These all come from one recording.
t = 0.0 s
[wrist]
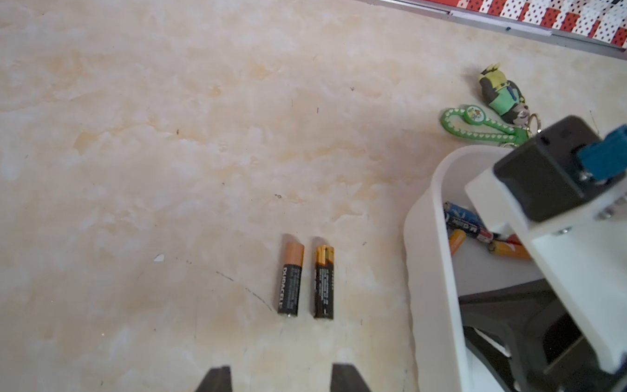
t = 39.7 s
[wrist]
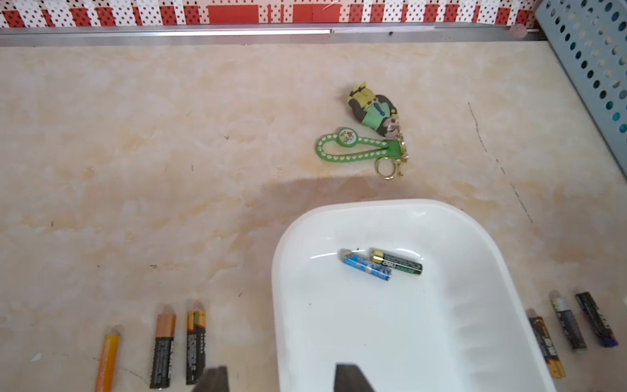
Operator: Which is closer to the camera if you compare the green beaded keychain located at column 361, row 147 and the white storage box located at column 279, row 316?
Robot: white storage box
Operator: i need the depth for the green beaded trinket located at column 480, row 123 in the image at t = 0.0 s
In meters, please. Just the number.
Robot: 0.342
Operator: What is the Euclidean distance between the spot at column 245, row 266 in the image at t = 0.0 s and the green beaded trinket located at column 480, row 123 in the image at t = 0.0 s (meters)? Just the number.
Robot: 0.273
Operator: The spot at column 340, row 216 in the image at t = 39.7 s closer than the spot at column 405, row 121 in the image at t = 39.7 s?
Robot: Yes.
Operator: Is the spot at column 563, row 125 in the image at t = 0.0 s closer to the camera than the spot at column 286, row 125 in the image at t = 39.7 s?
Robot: Yes.
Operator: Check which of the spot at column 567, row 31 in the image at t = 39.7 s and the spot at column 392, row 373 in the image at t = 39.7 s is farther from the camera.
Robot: spot at column 567, row 31 in the image at t = 39.7 s
